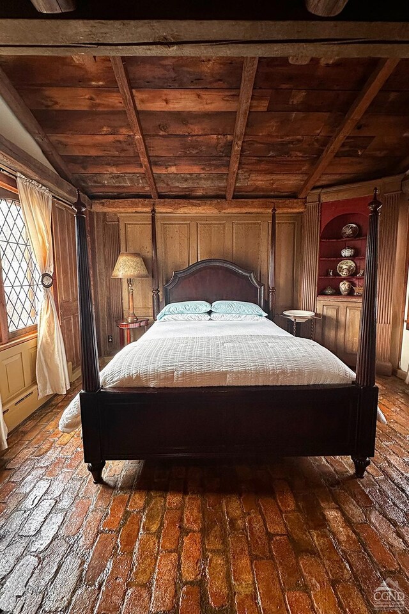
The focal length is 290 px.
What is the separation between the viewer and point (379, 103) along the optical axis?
276 centimetres

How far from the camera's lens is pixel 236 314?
3.75 meters

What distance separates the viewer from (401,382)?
11.6ft

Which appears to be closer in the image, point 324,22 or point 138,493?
point 324,22

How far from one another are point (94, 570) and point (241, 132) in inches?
140

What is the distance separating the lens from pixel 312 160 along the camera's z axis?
3.54m

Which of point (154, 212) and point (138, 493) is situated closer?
point (138, 493)

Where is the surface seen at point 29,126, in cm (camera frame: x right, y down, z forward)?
(-174, -179, 284)

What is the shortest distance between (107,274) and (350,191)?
3.68 meters

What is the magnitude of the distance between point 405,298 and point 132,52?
380 centimetres

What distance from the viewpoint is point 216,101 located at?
107 inches

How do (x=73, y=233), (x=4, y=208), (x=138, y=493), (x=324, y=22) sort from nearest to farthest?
1. (x=324, y=22)
2. (x=138, y=493)
3. (x=4, y=208)
4. (x=73, y=233)

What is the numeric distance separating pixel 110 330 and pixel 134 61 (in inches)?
132

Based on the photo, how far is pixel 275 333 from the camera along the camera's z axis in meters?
2.76

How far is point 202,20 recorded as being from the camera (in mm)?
1415

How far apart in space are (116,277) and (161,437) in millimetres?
2535

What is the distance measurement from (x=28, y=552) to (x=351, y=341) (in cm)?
402

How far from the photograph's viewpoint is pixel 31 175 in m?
2.76

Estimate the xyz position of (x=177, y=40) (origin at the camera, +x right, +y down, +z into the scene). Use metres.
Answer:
(-0.14, -1.39, 1.50)

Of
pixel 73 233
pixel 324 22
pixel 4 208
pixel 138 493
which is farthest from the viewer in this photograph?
pixel 73 233

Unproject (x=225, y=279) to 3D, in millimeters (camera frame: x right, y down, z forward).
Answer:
(315, -400, 4227)

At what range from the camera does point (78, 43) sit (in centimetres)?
154

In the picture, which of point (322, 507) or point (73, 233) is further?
point (73, 233)
